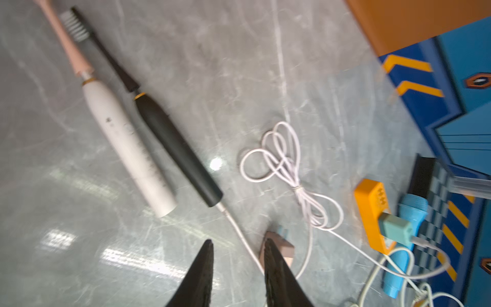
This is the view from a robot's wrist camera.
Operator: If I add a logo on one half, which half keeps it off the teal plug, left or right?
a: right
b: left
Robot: b
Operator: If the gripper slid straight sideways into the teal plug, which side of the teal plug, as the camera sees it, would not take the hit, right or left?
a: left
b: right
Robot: b
